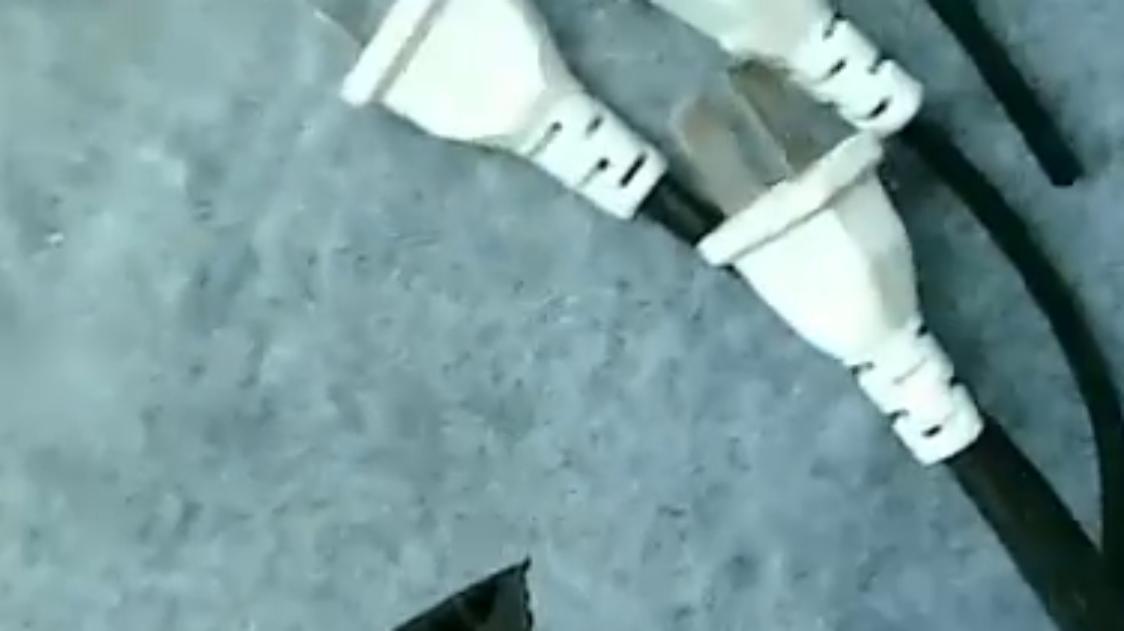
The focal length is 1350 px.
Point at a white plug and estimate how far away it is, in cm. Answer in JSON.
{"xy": [458, 58], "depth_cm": 16.0}
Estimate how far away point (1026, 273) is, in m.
0.165
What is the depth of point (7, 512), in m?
0.195
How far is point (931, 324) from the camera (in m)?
0.171
